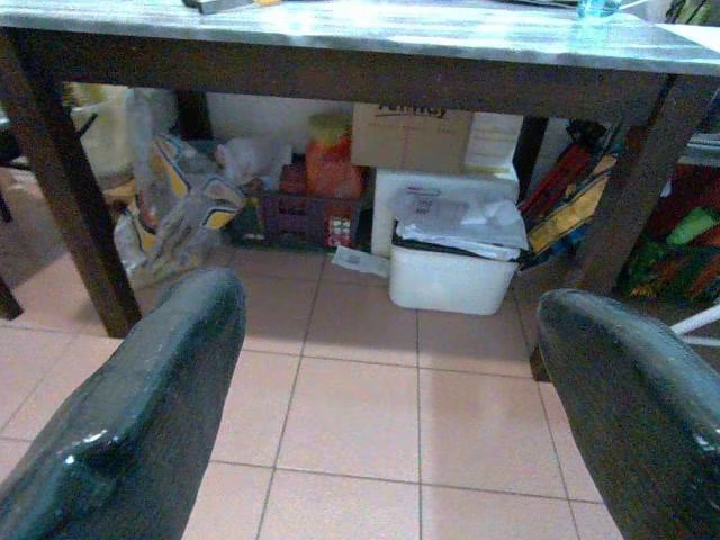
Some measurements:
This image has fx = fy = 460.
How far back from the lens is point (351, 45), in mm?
618 millimetres.
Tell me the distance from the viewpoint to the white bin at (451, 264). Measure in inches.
43.0 inches.
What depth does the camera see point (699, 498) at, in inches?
2.4 inches.
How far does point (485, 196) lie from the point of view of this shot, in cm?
116.5 centimetres.
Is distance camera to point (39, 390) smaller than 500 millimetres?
Nope.
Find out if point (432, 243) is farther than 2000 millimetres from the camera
Nope.
